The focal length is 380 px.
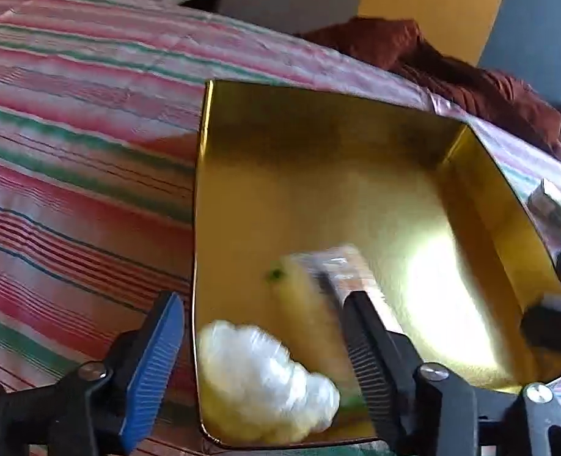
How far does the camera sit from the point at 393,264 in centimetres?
28.2

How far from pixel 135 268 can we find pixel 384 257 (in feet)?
0.595

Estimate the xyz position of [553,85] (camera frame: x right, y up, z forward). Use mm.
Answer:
(858, 416, 878)

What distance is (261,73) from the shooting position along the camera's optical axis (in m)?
0.417

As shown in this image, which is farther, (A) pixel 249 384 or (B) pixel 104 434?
(A) pixel 249 384

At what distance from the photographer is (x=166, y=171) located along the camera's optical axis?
0.289 meters

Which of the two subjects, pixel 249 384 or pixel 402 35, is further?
pixel 402 35

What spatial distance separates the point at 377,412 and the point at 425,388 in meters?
0.014

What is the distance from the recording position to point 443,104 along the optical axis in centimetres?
50.2

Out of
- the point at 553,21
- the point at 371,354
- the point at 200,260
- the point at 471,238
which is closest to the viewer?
the point at 371,354

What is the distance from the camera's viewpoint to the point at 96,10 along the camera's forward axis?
455mm

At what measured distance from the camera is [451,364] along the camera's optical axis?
0.238 m

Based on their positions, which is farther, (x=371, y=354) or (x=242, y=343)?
(x=242, y=343)

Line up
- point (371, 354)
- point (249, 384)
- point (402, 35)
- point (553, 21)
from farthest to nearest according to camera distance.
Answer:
point (553, 21), point (402, 35), point (249, 384), point (371, 354)

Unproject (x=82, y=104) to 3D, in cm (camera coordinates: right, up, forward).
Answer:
(-19.2, 11.7, 31.5)

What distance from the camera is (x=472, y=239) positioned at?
32.2 centimetres

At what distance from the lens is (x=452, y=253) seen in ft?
0.997

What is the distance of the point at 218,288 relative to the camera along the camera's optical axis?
9.22 inches

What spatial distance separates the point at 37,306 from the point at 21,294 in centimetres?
1.5

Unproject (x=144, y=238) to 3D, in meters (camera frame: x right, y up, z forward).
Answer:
(-0.093, -0.008, 0.246)

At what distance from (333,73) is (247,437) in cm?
43.5

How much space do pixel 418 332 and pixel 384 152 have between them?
0.193 m

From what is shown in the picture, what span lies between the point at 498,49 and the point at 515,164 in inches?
25.51
